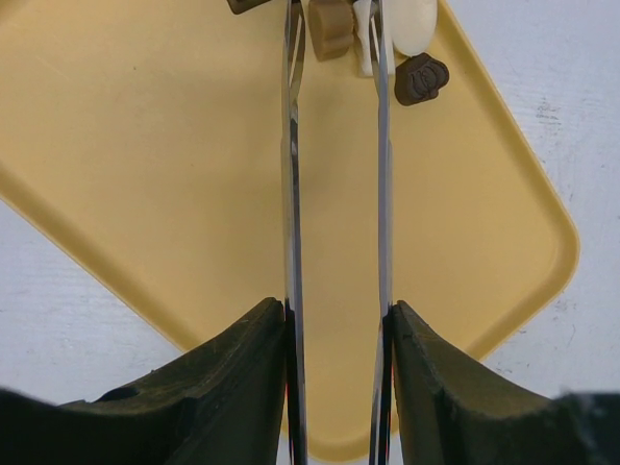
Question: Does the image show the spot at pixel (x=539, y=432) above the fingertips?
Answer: no

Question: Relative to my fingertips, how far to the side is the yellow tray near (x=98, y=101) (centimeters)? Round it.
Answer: left by 12cm

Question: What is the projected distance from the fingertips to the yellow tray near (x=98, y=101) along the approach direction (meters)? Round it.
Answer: 0.11m

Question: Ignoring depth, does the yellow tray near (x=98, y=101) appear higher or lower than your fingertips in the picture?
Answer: higher

